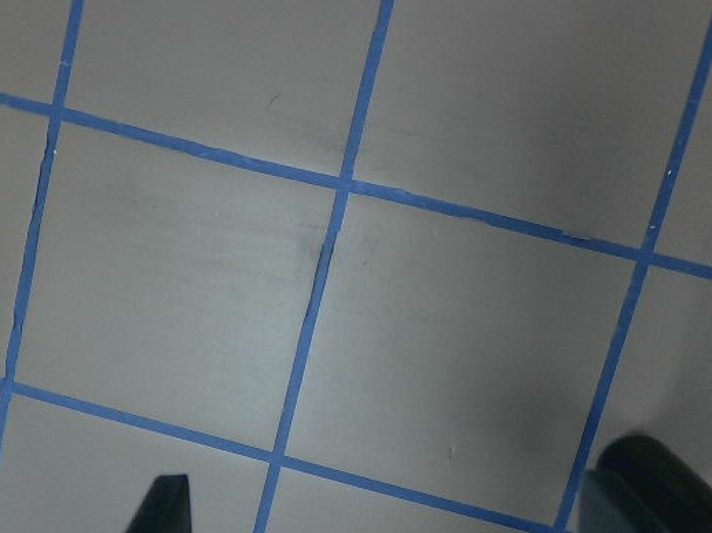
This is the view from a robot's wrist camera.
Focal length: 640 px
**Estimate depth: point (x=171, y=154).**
507 millimeters.

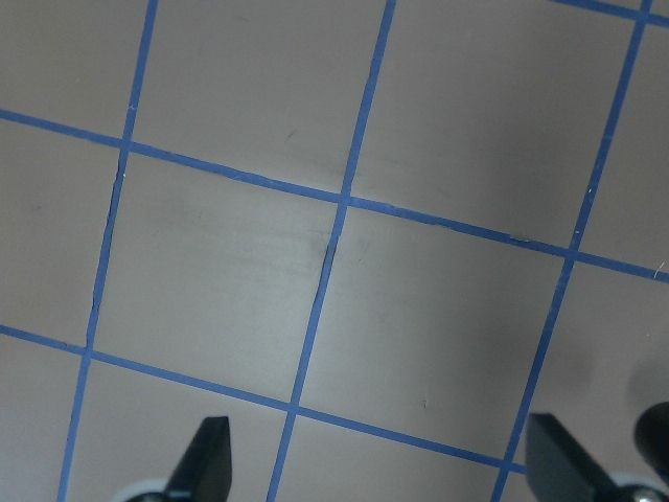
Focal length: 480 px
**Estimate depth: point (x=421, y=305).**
513 millimeters.

